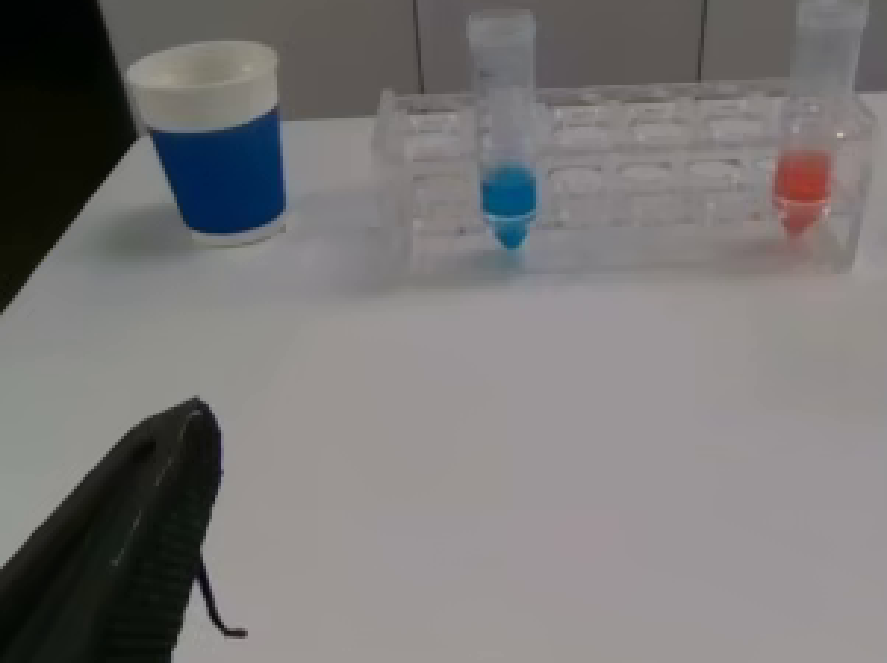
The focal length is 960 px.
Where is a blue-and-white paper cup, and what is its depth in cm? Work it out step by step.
Position in the image: (201, 86)
Endpoints: (199, 45), (212, 242)
Apparent size = √((212 - 199)² + (242 - 45)²) = 197 px
Physical size ≈ 10.5 cm
Depth = focal length · physical size / apparent size = 960 · 10.5 / 197 = 51.2 cm
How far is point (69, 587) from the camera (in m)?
0.09
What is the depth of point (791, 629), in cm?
31.2
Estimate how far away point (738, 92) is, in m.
0.50
